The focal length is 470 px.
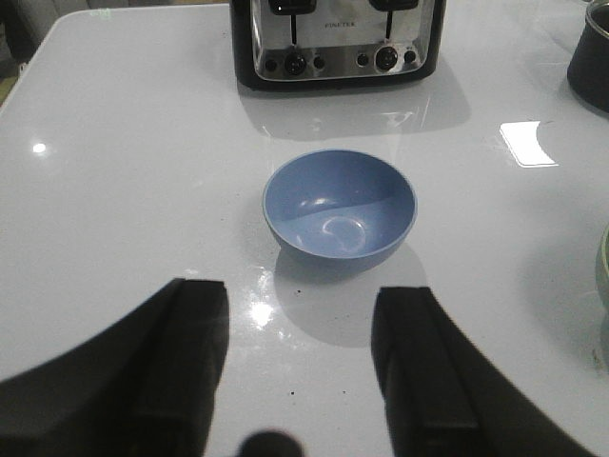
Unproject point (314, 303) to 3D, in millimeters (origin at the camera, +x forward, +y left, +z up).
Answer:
(401, -8, -82)

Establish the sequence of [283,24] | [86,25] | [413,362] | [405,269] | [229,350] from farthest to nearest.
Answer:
[86,25], [283,24], [405,269], [229,350], [413,362]

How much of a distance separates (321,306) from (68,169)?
1.089ft

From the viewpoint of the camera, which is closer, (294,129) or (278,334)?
(278,334)

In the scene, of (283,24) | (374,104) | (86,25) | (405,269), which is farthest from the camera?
(86,25)

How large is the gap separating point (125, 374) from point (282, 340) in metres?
0.311

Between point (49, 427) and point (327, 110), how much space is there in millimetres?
557

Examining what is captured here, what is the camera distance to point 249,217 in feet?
1.545

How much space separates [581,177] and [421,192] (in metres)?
0.173

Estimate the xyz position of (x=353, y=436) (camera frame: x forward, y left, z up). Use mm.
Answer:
(326, -33, -159)

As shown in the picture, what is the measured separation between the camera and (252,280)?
418 millimetres

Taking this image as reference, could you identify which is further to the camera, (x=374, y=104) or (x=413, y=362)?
(x=374, y=104)

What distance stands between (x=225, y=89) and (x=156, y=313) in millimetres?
574

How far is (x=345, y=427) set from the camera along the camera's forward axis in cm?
33.1

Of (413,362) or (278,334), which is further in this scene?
(278,334)

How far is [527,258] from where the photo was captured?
0.427 meters

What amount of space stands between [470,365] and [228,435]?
28.9 centimetres

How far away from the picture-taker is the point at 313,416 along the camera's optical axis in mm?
336

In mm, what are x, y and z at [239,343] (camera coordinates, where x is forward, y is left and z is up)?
(376, 53, -109)

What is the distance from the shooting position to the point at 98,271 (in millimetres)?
428

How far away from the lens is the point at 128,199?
1.615 feet

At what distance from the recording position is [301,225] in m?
0.450

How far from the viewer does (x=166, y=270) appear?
0.428 m
